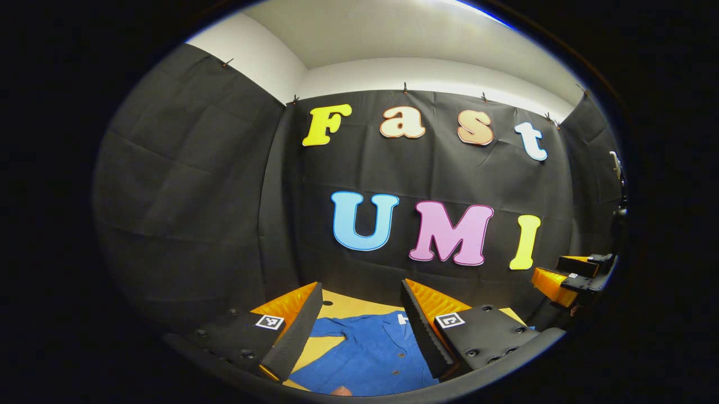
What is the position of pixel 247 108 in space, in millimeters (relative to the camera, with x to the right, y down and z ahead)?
(-702, -695, 800)

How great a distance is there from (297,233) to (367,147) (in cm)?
66.3

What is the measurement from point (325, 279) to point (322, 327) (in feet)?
1.321

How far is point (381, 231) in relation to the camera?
82.3 centimetres

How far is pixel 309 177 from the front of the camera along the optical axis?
95.0cm

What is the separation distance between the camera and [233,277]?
75.7cm

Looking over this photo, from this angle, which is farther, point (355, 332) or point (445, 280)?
point (445, 280)

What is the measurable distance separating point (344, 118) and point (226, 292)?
1.332m

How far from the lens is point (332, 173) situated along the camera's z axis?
906 millimetres

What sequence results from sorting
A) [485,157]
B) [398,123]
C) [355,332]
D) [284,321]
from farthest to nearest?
[398,123] → [485,157] → [355,332] → [284,321]

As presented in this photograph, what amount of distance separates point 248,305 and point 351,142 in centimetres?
127.2

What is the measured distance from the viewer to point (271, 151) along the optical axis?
989 mm

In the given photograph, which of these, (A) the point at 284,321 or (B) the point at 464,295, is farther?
(B) the point at 464,295

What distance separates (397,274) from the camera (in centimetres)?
80.0

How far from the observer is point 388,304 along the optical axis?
811 millimetres

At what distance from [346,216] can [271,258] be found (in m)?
0.564

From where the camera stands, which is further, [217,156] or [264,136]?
[264,136]

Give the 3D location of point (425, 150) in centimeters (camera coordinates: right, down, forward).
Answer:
(30.8, -30.0, 77.3)

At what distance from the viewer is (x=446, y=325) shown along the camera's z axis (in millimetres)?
61

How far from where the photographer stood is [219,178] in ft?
2.367

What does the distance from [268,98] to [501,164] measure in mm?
1476

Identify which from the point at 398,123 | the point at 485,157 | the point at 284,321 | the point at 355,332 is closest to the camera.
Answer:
the point at 284,321

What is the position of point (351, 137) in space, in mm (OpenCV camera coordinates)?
(-48, -418, 898)
